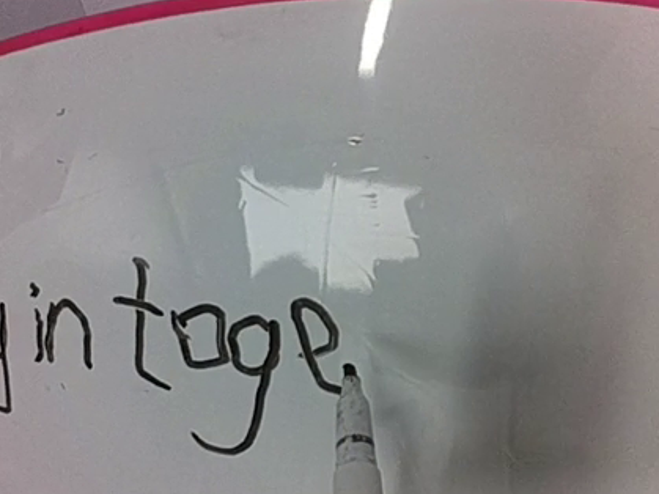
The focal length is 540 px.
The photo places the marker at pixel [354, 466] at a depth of 102 mm.
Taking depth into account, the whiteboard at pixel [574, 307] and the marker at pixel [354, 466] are 85 mm apart.
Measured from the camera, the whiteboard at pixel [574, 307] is 146 mm away.
